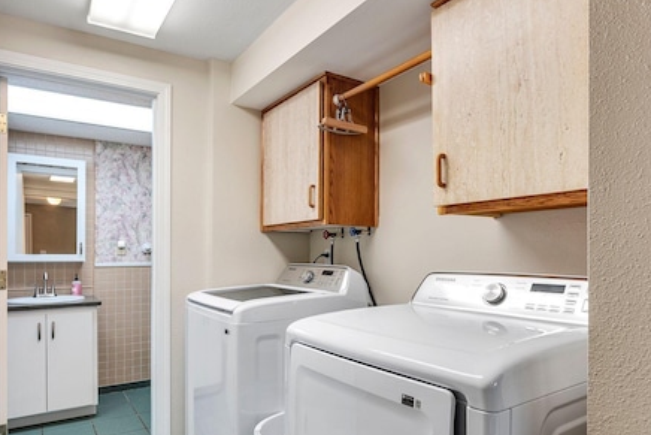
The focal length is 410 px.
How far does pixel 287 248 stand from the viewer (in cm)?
260

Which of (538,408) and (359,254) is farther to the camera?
(359,254)

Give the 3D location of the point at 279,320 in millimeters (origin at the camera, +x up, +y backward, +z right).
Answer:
(-447, -1737, -200)

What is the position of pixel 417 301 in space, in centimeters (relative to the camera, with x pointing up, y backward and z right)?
(-32, -155, 34)

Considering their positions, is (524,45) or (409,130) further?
(409,130)

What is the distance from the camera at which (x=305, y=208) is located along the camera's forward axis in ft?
6.75

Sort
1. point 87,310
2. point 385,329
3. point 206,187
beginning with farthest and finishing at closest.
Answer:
point 87,310
point 206,187
point 385,329

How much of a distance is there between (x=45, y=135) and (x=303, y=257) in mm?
2375

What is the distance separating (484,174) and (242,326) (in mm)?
1046

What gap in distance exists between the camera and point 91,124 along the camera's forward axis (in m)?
3.09

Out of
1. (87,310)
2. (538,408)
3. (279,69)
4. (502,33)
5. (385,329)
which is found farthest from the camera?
(87,310)

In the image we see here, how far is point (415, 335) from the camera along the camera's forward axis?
996 mm

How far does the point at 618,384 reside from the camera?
0.62 m

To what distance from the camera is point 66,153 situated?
3.32m

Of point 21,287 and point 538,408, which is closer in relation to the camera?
point 538,408

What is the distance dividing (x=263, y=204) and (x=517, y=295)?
1.54 meters

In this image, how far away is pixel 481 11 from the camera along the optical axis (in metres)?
1.34

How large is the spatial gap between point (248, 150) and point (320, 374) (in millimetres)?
1715

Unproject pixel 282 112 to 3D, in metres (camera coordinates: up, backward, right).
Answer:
(0.56, -2.33, -0.24)

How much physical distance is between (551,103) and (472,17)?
41 cm

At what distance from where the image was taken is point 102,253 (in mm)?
3387

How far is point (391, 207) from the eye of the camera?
82.1 inches

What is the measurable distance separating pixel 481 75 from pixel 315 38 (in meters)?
0.71
